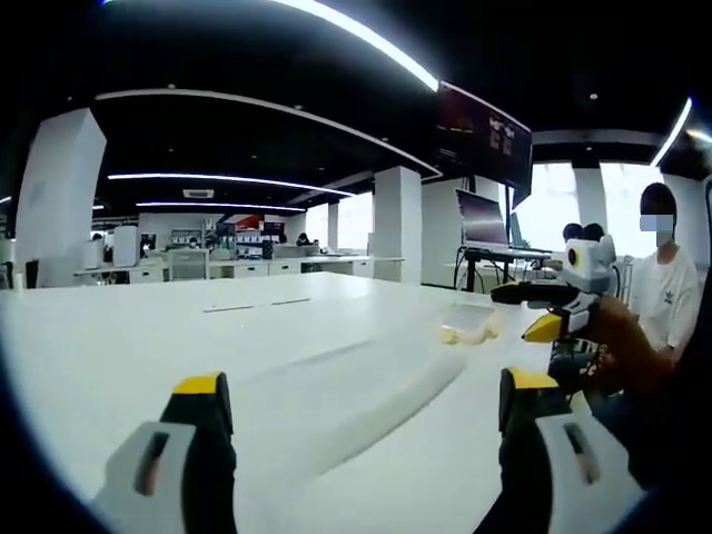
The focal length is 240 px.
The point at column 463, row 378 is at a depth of 22.4 centimeters.
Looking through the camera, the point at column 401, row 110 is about 270.0 centimeters away.
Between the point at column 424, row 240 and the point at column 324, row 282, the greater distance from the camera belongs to the point at column 424, row 240.
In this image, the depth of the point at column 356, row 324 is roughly 43.4 centimeters.
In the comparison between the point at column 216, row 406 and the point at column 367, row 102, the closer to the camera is the point at column 216, row 406.
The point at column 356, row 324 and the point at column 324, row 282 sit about 56.0 centimeters from each other.
